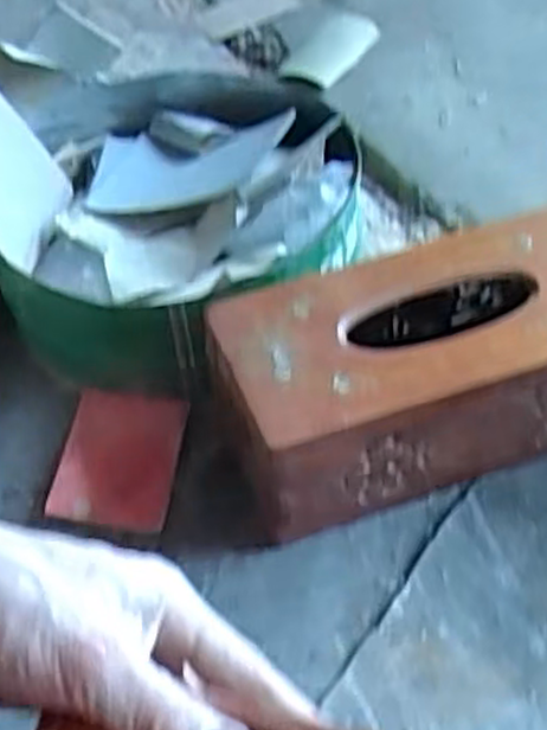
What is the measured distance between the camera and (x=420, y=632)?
0.515 metres

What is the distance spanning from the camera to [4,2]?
3.304 feet

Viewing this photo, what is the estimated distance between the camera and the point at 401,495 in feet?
1.828

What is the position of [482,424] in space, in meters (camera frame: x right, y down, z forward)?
(0.121, 0.034, 0.538)

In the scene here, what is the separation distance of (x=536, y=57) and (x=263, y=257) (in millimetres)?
440

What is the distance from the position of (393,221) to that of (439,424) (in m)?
0.288

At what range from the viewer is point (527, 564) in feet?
1.759

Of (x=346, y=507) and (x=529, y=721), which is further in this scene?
(x=346, y=507)

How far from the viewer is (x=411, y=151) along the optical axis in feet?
2.659

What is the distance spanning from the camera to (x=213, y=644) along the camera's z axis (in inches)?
13.14

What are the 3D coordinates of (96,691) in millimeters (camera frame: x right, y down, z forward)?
(-57, 105, 297)

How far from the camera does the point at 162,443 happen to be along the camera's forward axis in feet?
2.009

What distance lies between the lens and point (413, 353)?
20.74 inches

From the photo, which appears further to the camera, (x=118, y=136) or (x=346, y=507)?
(x=118, y=136)

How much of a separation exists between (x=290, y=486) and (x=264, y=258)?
0.157m

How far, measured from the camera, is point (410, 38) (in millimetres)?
914

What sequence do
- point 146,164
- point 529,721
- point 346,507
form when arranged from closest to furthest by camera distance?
point 529,721 → point 346,507 → point 146,164

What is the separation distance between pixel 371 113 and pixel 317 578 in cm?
46.9

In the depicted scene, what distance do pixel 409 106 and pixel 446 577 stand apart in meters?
0.488

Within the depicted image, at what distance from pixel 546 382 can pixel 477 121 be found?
0.370 metres

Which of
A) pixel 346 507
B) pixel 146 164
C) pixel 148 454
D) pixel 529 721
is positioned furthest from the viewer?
pixel 146 164

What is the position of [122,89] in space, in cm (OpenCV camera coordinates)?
(-12.6, -22.9, 75.7)

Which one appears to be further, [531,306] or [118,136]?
[118,136]
